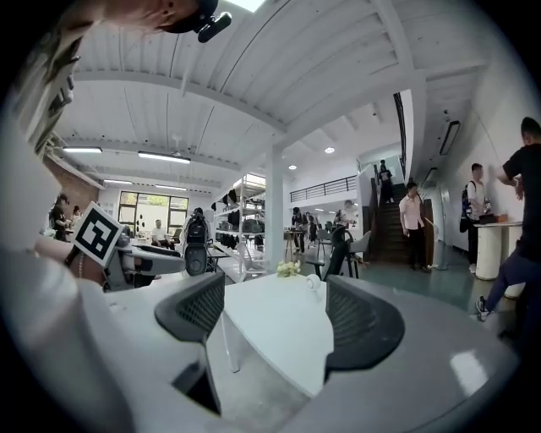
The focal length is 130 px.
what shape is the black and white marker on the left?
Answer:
It's a square, tilted in the view.
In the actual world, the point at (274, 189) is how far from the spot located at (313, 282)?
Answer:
1.83 m.
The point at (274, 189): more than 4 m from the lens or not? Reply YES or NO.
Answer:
NO.
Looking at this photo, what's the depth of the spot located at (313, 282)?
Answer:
0.51 m.
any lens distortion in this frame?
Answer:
Yes, it's a strong fisheye look with curved lines and dark corners.
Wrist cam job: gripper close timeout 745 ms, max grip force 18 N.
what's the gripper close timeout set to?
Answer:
The gripper close timeout is 745 ms.
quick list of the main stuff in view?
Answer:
A white table, the gripper's black fingers, a black and white marker, several people, a staircase, shelving, a backpack and ceiling lights.
